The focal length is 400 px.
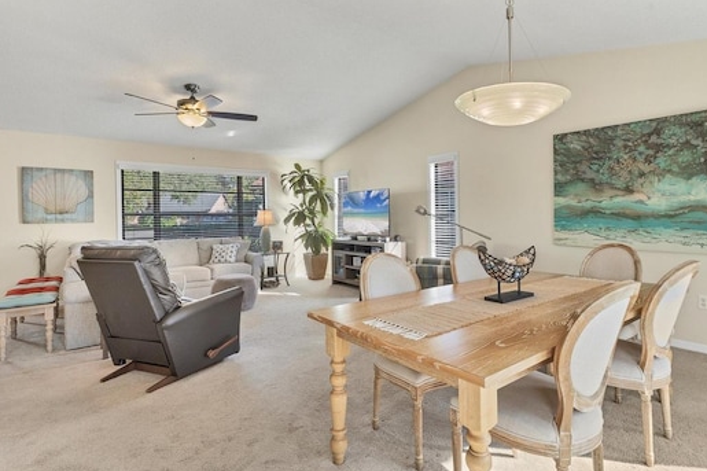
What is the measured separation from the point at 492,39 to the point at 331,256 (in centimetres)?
441

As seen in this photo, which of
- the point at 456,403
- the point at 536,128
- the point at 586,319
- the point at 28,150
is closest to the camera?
the point at 586,319

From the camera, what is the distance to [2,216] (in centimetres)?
560

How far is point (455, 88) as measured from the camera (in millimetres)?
5128

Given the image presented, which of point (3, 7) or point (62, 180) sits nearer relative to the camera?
point (3, 7)

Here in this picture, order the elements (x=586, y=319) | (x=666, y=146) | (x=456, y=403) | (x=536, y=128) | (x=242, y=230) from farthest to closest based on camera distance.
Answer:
(x=242, y=230) > (x=536, y=128) > (x=666, y=146) > (x=456, y=403) > (x=586, y=319)

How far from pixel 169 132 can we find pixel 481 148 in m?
4.47

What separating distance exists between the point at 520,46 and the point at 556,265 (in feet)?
7.55

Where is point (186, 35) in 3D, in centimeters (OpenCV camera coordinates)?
(-152, -184, 373)

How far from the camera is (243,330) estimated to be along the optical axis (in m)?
4.30

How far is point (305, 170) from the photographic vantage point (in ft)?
23.9

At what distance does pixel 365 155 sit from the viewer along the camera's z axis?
680 centimetres

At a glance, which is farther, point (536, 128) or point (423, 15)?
point (536, 128)

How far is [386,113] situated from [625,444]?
16.7 feet

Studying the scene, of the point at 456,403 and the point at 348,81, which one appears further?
the point at 348,81

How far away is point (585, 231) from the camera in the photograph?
152 inches

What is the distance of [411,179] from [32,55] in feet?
14.6

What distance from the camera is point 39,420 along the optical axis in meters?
2.56

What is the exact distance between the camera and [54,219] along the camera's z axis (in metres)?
5.86

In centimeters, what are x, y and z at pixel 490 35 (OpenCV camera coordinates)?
(133, -193, 370)

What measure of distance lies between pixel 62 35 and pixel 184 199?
346 cm

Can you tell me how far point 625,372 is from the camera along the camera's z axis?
1.85 metres

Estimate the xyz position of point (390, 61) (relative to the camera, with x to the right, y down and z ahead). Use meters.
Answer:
(0.44, -2.02, 4.53)
